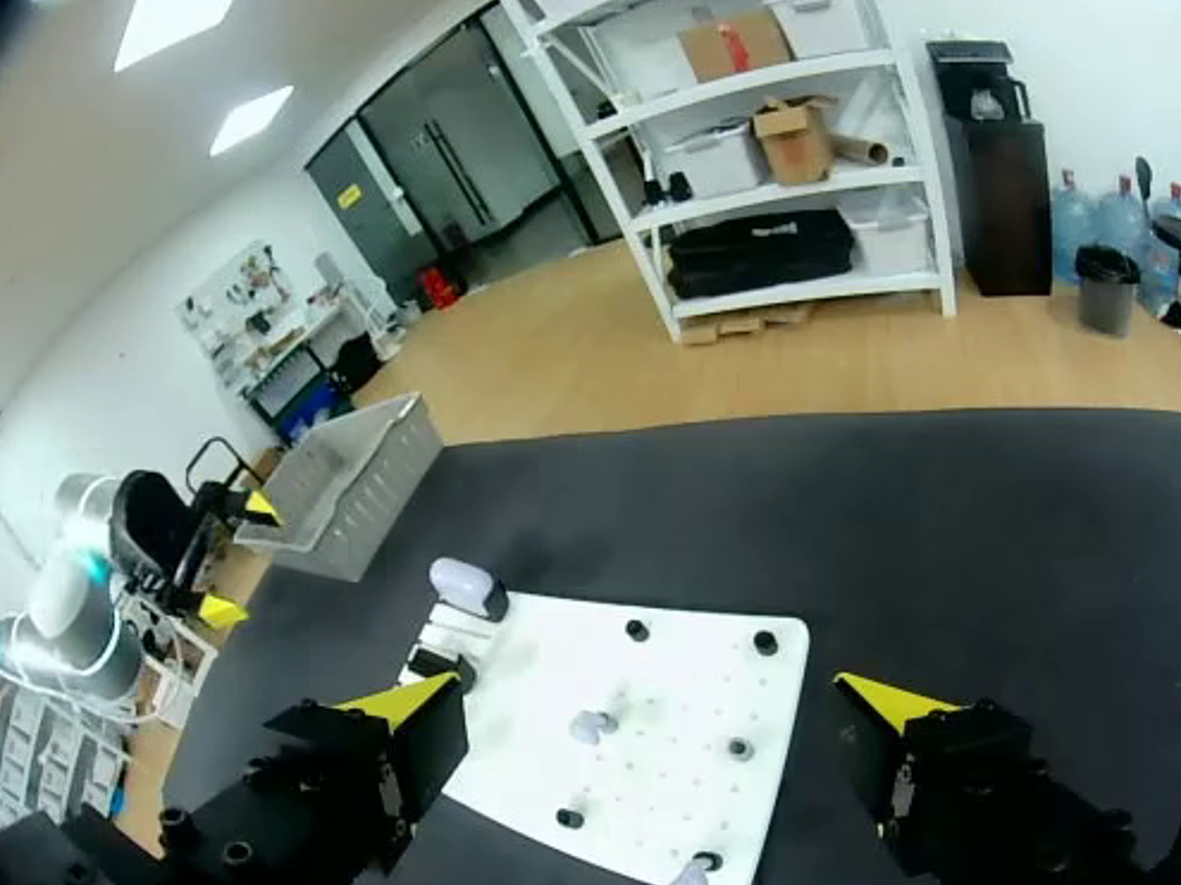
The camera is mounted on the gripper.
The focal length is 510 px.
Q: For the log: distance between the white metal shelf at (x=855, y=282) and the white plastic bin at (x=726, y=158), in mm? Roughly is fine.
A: 655 mm.
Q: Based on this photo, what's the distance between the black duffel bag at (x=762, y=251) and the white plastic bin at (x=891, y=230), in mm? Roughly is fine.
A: 512 mm.
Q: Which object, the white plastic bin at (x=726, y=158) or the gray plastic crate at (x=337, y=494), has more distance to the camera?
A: The white plastic bin.
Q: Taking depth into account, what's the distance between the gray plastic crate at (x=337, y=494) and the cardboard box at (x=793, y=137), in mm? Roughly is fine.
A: 1546 mm.
